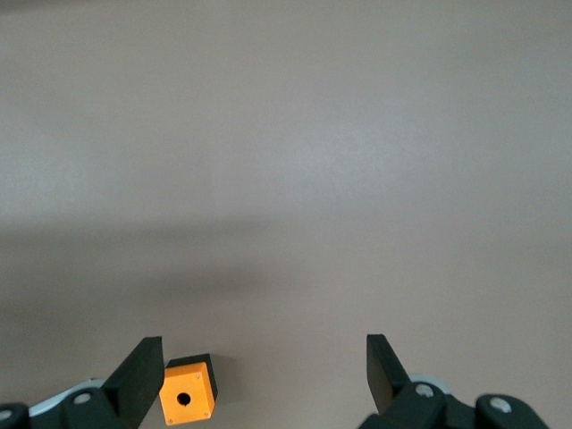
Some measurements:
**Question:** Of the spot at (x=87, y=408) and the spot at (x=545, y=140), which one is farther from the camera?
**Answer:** The spot at (x=545, y=140) is further away.

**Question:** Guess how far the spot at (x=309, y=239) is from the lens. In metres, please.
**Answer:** Its depth is about 0.580 m.

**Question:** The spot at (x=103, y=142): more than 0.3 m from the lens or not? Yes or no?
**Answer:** yes

